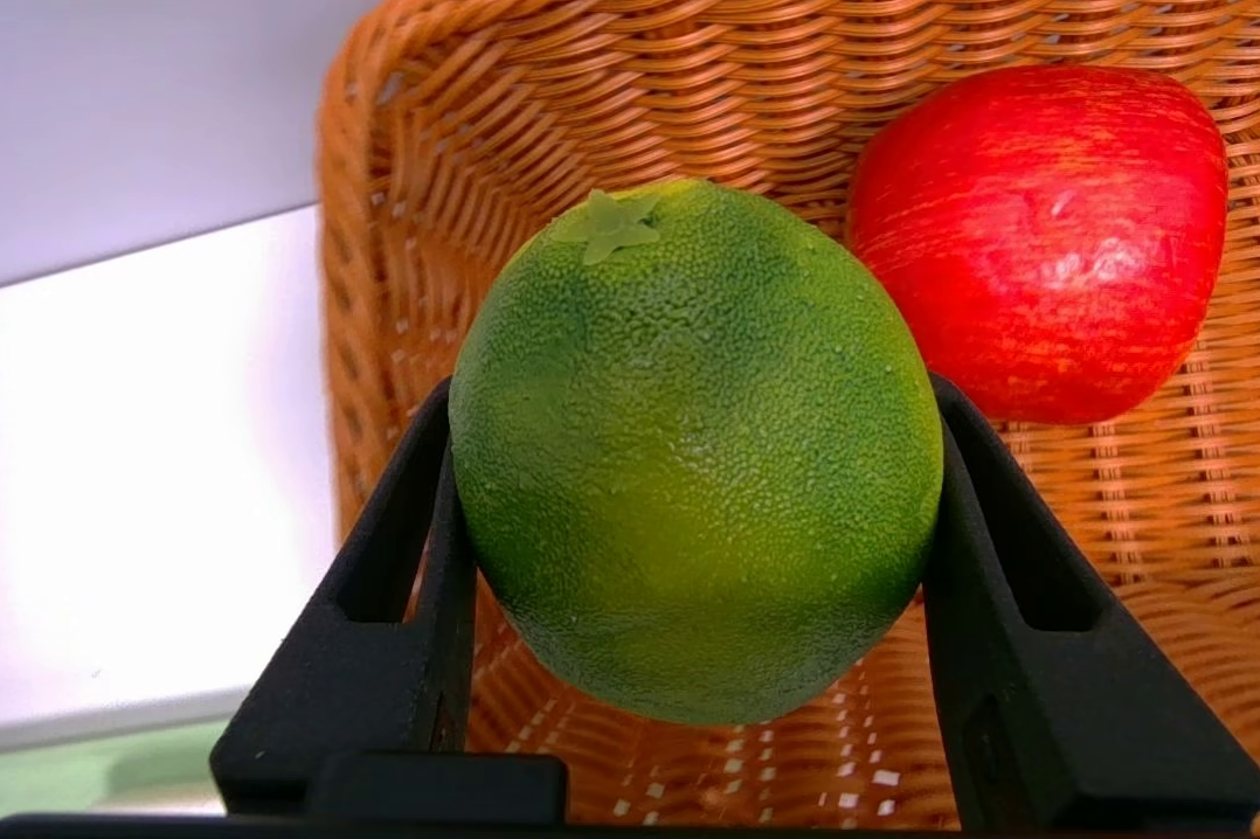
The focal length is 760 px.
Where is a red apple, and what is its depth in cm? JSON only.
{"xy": [1038, 192], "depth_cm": 14.4}
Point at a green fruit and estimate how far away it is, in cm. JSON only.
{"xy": [694, 422], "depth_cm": 8.0}
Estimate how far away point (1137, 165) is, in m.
0.14
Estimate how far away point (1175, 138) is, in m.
0.14
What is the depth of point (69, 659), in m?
0.27
